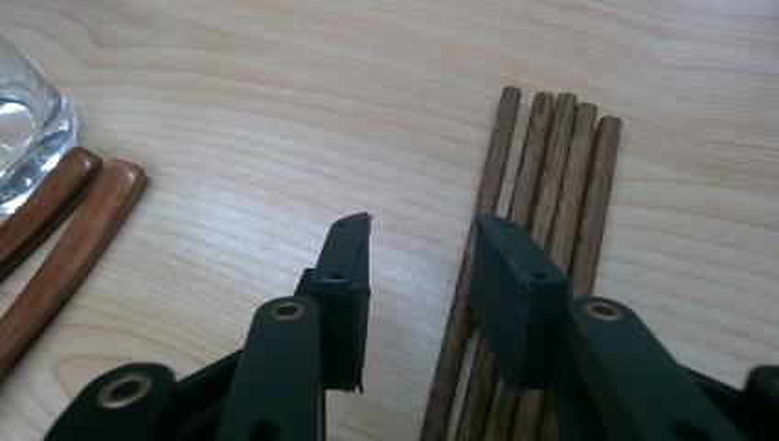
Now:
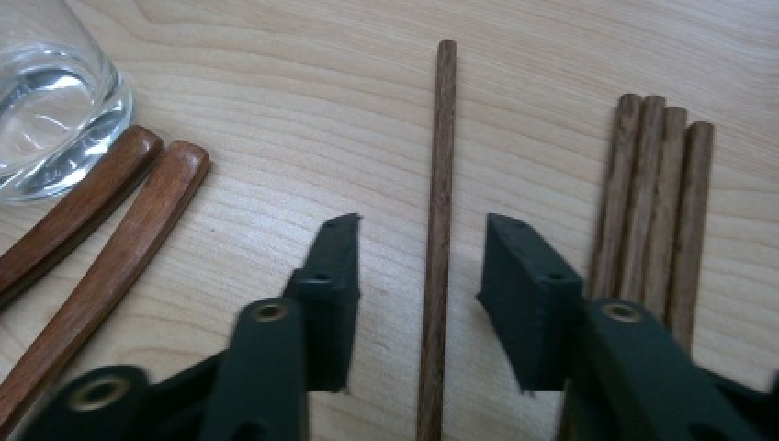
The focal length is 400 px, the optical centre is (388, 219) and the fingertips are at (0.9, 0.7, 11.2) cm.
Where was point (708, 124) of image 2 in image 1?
[615, 118]
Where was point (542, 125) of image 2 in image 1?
[461, 127]
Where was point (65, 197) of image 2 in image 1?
[9, 217]
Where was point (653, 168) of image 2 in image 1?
[559, 163]
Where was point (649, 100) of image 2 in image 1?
[561, 97]
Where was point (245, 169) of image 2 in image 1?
[179, 184]
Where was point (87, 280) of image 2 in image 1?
[25, 293]
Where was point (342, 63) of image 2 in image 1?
[275, 77]
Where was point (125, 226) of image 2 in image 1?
[64, 242]
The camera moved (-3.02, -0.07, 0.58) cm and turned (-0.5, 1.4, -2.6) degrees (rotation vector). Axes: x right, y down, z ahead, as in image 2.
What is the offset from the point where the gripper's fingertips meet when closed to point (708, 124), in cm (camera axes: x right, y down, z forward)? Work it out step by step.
In image 1: (615, 118)
Lens distortion: small
Corrected for the turn = (615, 118) rotated by (0.5, -1.4, 2.6) degrees = (607, 126)
Parallax in x = 607 - 708 = -101 px
Pixels from centre = 607 - 388 = 219 px
Depth = (focal length * move right - pixels from centre * move ahead) / parallax = (400 * (-3.02) - 219 * 0.58) / (-101) = (-1208 - 127.02) / (-101) = -1335.02 / (-101) = 13.2 cm
Right of the camera: about 10.7 cm
Down from the camera: about -3.2 cm
From the fingertips = (right, down, depth) - fingertips = (10.7, -3.2, 13.2) - (0.9, 0.7, 11.2) = (9.8, -3.9, 2.0) cm
If I closed now, would that point be between the fingertips? no
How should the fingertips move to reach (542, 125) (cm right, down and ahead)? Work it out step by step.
In image 1: (461, 127)
Lens distortion: small
Corrected for the turn = (461, 127) rotated by (0.5, -1.4, 2.6) degrees = (455, 127)
Parallax in x = 455 - 542 = -87 px
Pixels from centre = 455 - 388 = 67 px
Depth = (focal length * move right - pixels from centre * move ahead) / parallax = (400 * (-3.02) - 67 * 0.58) / (-87) = (-1208 - 38.86) / (-87) = -1246.86 / (-87) = 14.3 cm
Right of the camera = (x - centre x) * depth / focal length = (542 - 388) * 14.3 / 400 = 5.5 cm
Down from the camera = (y - centre y) * depth / focal length = (125 - 219) * 14.3 / 400 = -3.4 cm
From the fingertips = (right, down, depth) - fingertips = (5.5, -3.4, 14.3) - (0.9, 0.7, 11.2) = (4.6, -4.1, 3.1) cm
If I closed now, would that point be between the fingertips? no
